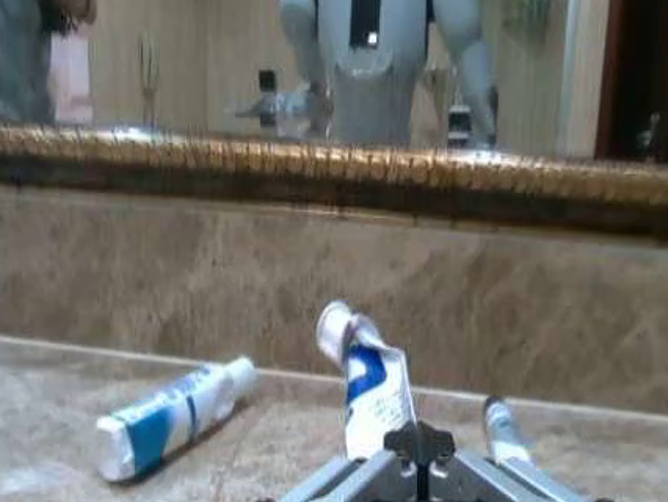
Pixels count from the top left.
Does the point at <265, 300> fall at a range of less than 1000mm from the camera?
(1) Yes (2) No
(1)
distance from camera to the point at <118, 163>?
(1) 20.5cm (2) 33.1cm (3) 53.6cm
(3)
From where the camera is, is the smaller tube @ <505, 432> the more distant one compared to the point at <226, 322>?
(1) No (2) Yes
(1)
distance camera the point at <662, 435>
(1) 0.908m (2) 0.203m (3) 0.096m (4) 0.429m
(4)
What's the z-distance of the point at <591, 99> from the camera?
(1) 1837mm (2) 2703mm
(1)
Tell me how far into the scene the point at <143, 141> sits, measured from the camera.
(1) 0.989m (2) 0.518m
(2)
